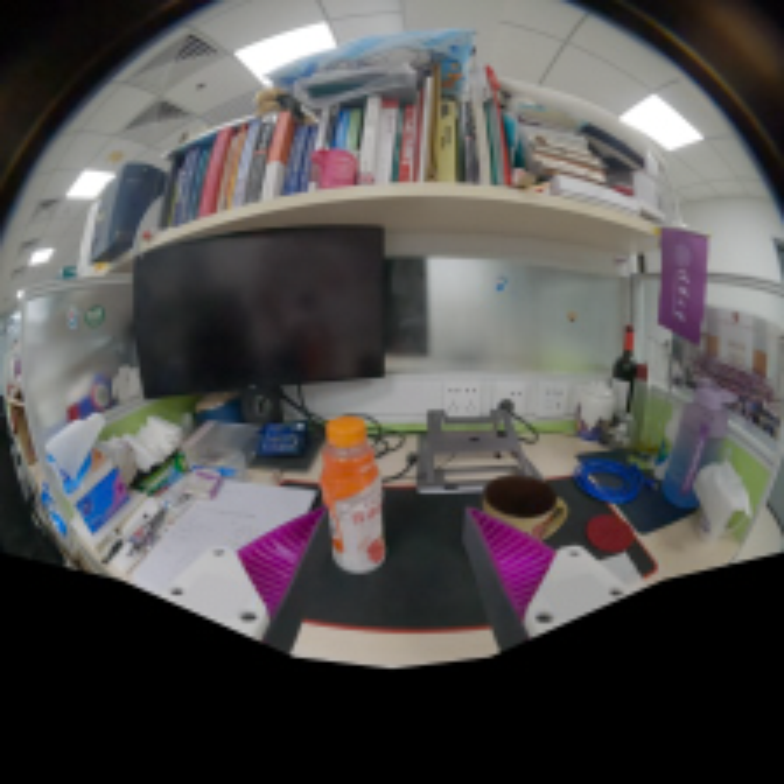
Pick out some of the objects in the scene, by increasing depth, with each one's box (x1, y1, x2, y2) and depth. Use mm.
- orange juice bottle: [322, 416, 385, 574], 260 mm
- red round coaster: [584, 514, 634, 553], 315 mm
- brown cup: [483, 476, 567, 539], 325 mm
- white paper sheet: [130, 480, 315, 595], 399 mm
- book: [399, 105, 416, 182], 401 mm
- book: [262, 112, 294, 200], 423 mm
- book: [280, 122, 308, 196], 427 mm
- book: [245, 116, 276, 203], 430 mm
- book: [200, 126, 231, 217], 432 mm
- blue cable coil: [574, 458, 648, 504], 497 mm
- black monitor: [133, 228, 385, 399], 542 mm

